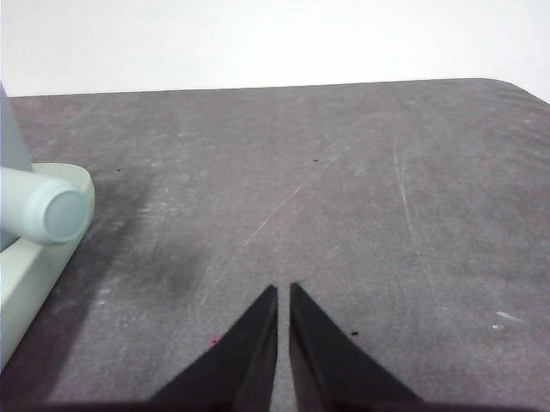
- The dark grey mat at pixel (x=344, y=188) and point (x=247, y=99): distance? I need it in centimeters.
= 31.0
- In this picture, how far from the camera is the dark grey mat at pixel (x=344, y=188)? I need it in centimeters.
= 40.4
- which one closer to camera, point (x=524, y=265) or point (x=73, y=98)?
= point (x=524, y=265)
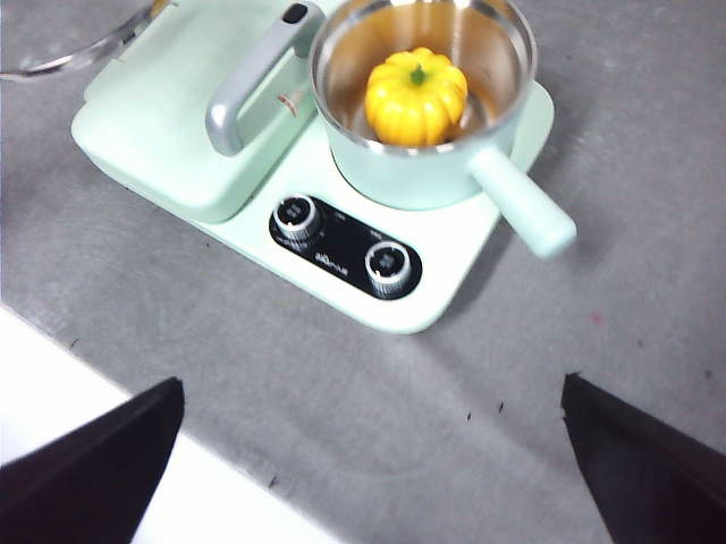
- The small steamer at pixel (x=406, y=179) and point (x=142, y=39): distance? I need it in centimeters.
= 29.3
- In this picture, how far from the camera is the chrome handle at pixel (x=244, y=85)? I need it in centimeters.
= 38.3
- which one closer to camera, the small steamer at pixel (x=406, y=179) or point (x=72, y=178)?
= small steamer at pixel (x=406, y=179)
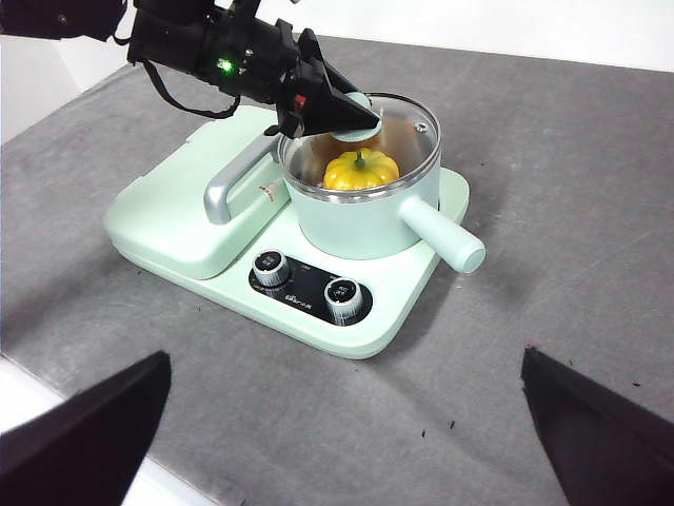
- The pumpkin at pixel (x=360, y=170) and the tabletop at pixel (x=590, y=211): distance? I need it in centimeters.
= 27.5
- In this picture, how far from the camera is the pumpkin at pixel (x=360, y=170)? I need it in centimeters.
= 49.1
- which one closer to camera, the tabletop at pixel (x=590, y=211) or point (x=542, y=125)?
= tabletop at pixel (x=590, y=211)
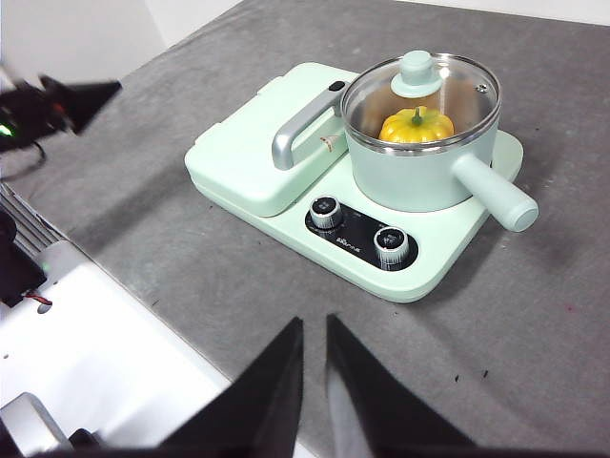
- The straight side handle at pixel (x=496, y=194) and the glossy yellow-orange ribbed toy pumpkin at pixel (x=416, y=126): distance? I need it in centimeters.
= 13.7
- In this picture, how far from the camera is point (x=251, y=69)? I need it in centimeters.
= 84.8
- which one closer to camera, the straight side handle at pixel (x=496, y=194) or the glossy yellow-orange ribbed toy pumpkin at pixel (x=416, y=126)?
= straight side handle
